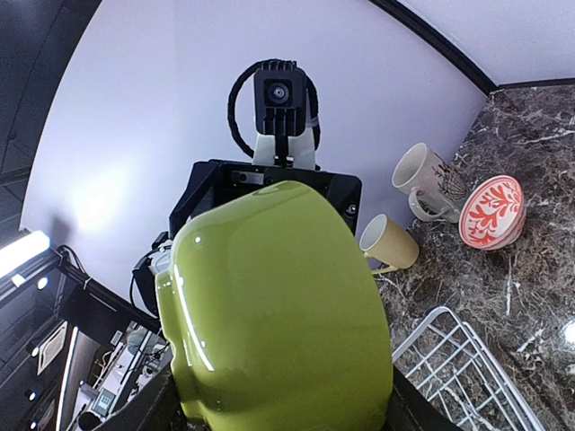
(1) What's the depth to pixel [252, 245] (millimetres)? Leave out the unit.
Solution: 78
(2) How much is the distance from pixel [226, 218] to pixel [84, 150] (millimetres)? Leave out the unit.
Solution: 764
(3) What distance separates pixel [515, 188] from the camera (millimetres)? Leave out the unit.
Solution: 335
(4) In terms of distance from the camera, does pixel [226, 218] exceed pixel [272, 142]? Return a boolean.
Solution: False
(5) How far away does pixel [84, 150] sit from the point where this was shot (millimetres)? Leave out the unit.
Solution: 659
